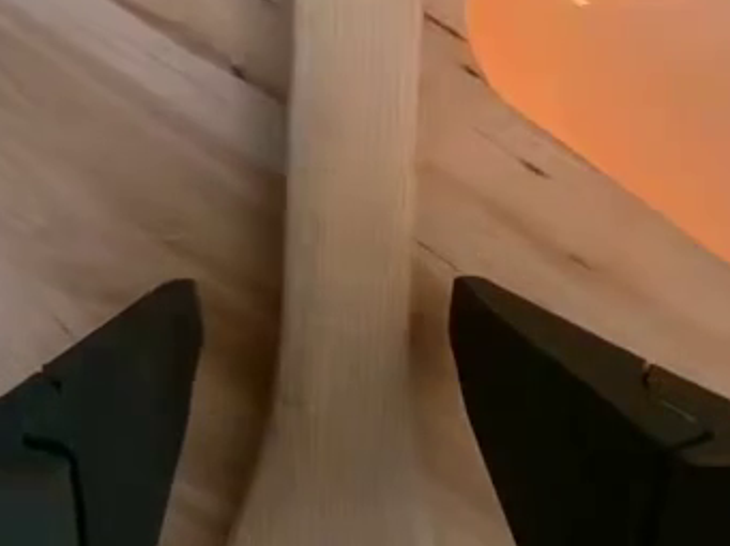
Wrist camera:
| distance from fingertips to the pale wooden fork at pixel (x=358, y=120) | 3 centimetres. |
